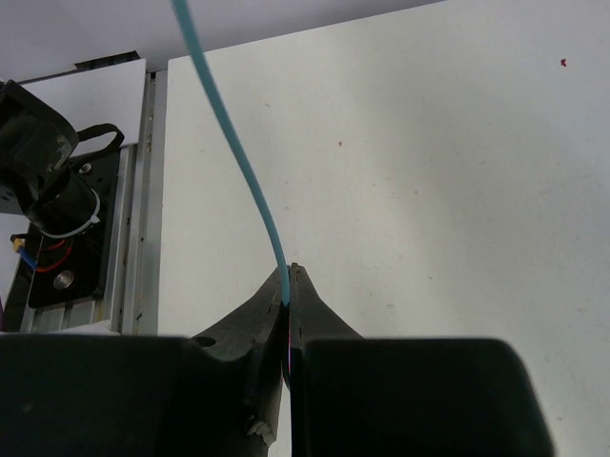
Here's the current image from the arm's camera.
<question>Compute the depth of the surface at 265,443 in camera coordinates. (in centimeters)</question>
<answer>7.9</answer>
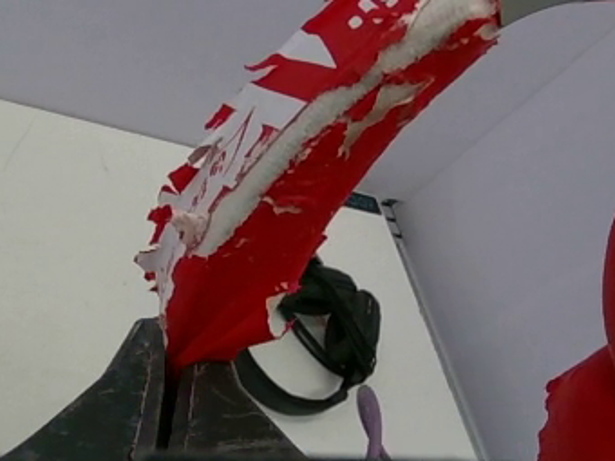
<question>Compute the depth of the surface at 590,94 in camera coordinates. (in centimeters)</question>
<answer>93.6</answer>
